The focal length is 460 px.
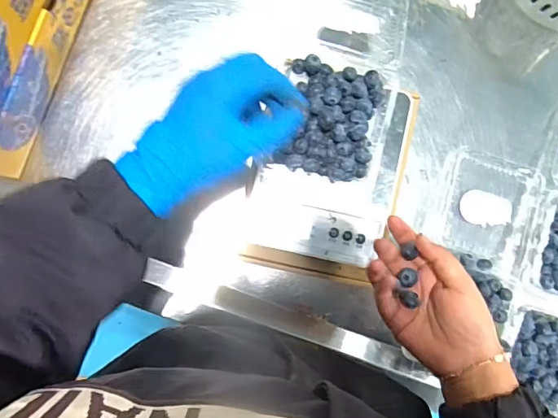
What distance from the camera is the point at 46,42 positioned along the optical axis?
0.47m

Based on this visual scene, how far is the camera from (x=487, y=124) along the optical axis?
0.54m

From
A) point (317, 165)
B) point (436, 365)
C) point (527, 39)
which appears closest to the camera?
point (436, 365)

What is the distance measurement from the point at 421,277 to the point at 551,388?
0.25 meters

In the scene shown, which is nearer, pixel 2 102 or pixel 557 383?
pixel 2 102

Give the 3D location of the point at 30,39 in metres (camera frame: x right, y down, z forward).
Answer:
(-0.231, -0.159, 0.445)

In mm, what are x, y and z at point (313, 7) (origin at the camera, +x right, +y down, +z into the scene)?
(42, -243, 552)

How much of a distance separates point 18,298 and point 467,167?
1.546ft

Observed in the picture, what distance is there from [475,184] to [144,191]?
397 mm

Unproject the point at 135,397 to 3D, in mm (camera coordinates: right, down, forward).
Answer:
(-61, 81, 202)

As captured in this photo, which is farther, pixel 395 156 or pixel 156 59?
pixel 156 59

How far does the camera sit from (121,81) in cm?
53.0

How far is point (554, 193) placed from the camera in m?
0.52

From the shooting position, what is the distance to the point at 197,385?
0.723ft

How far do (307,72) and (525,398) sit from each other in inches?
13.06

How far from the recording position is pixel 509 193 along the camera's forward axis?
54.2 cm

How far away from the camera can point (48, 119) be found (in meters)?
0.52

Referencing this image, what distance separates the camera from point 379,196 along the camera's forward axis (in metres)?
0.46

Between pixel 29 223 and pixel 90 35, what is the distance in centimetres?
32.3

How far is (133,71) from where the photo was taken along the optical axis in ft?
1.74

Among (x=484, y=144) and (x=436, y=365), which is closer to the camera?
(x=436, y=365)

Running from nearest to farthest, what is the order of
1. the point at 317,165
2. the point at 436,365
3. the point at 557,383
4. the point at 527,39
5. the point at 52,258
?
the point at 52,258, the point at 436,365, the point at 317,165, the point at 557,383, the point at 527,39

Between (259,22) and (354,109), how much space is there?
0.662ft
